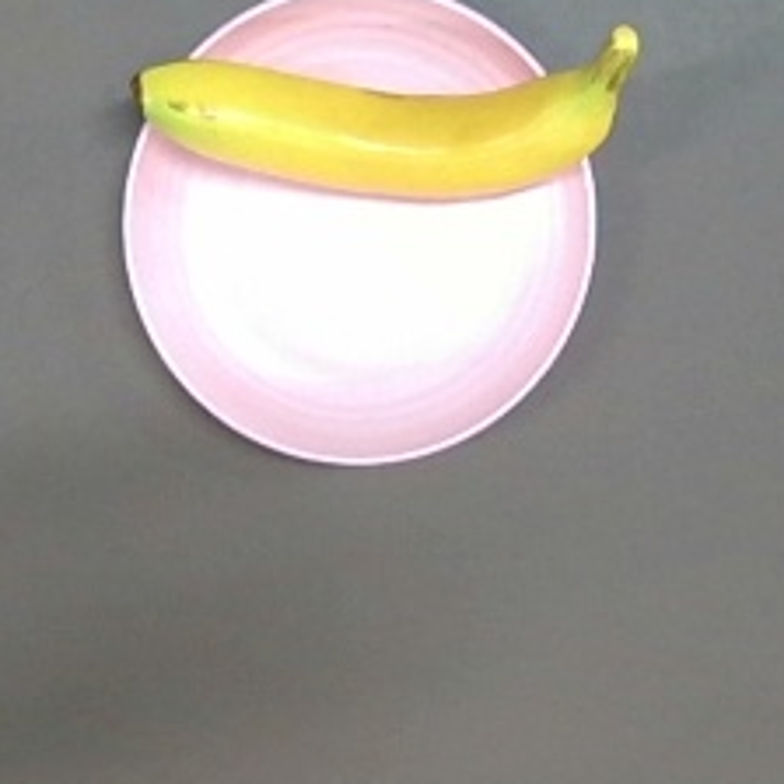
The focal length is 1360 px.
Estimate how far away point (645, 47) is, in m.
0.57
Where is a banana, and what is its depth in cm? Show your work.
Location: (271, 124)
Edges: (176, 141), (613, 106)
Size in pixels = √((613 - 176)² + (141 - 106)²) = 438 px
True size ≈ 17.0 cm
Depth = focal length × true size / size in pixels = 1360 × 17.0 / 438 = 52.8 cm
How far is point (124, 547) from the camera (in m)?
0.62
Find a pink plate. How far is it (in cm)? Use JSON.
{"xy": [348, 327], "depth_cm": 59.1}
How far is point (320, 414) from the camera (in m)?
0.59
